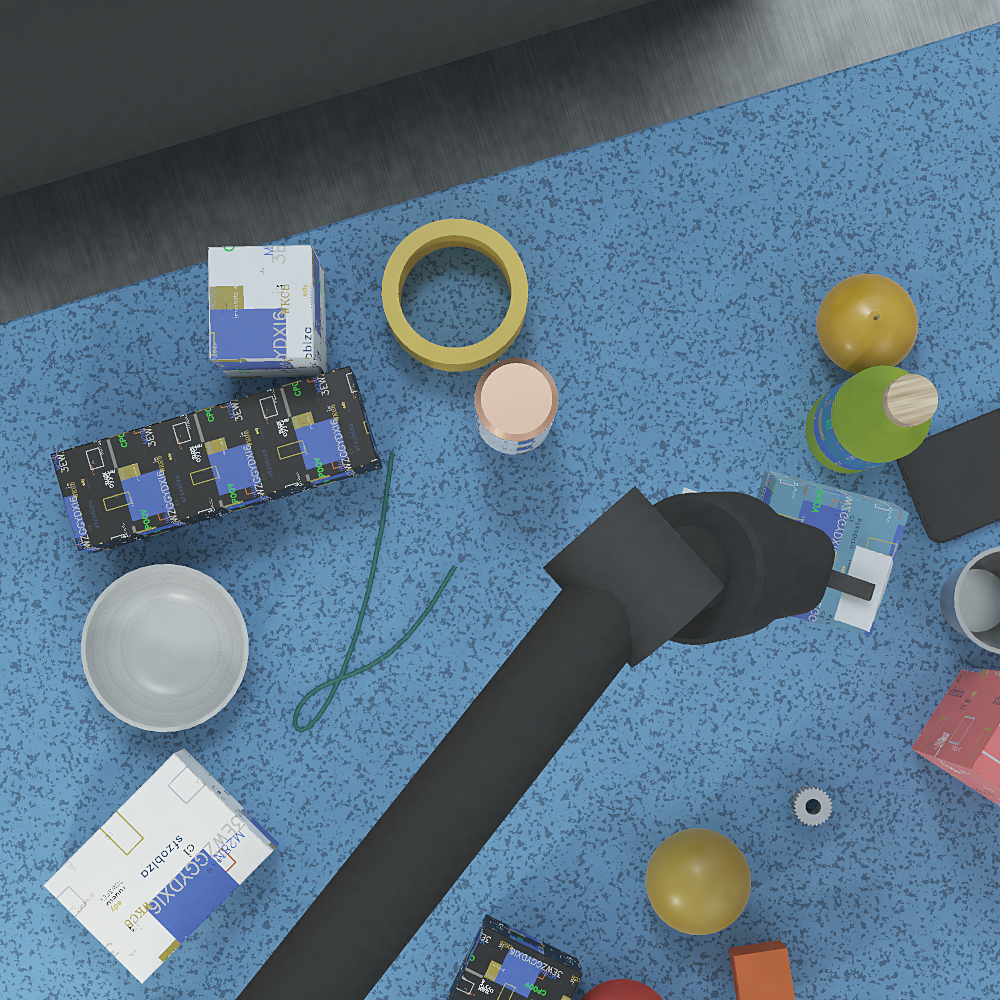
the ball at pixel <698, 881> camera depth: 1.46 m
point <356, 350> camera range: 1.54 m
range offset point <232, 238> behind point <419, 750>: 0.72 m
